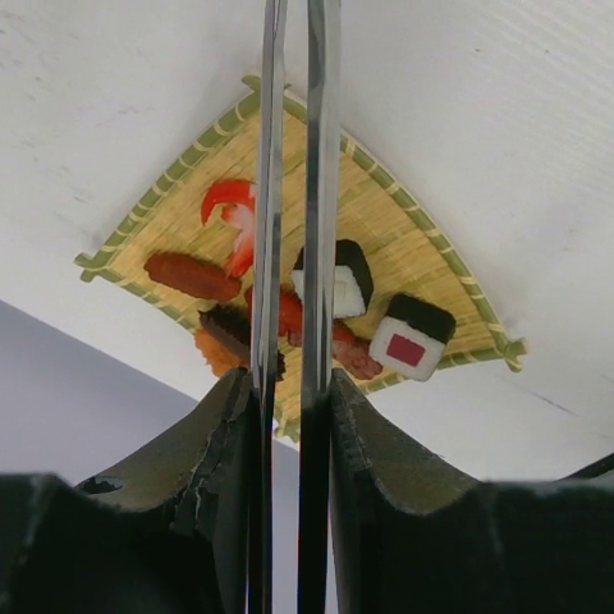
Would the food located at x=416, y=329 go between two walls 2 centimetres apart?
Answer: Nope.
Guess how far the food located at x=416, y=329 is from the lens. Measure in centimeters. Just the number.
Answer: 32.1
